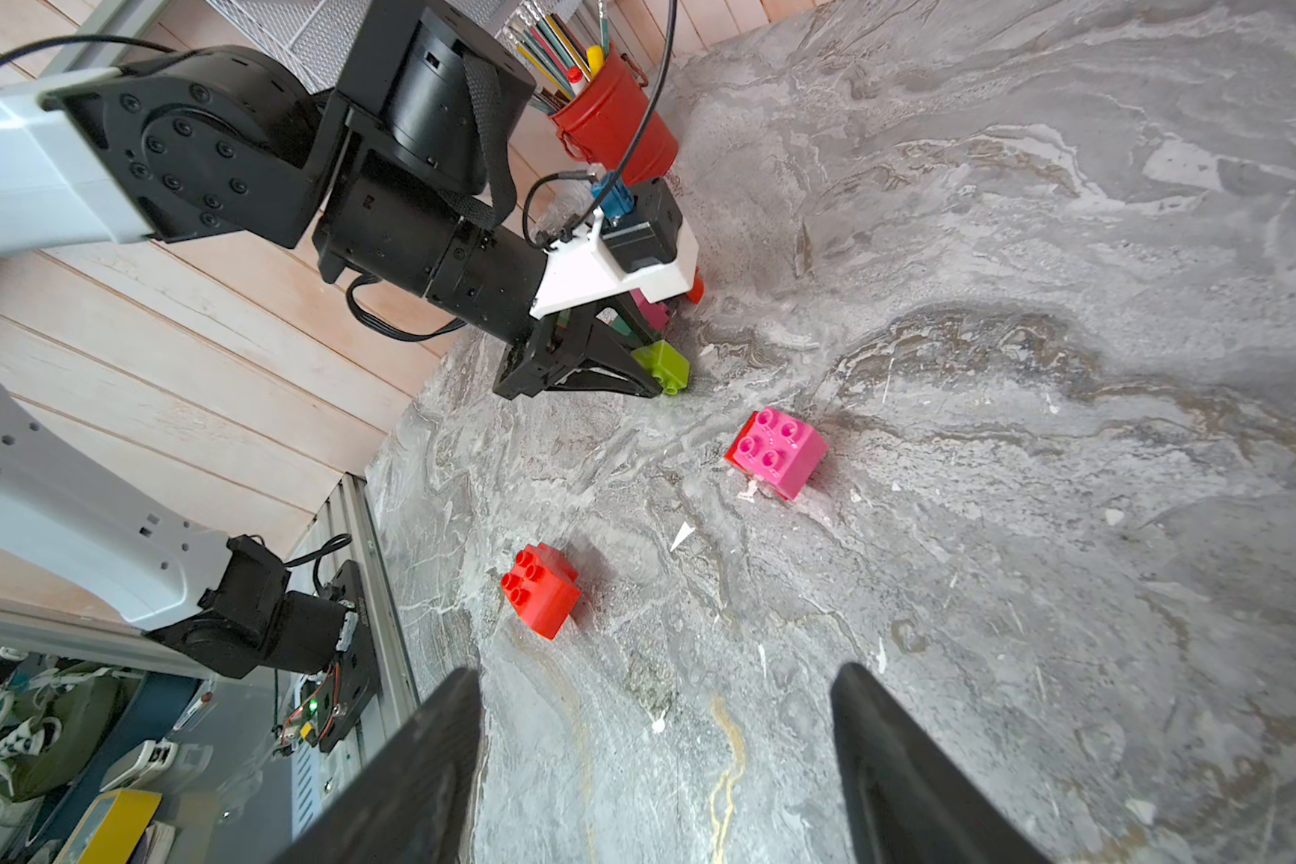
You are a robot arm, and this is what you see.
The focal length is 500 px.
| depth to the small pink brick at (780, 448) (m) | 0.249 |
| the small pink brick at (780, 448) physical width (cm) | 3.9 |
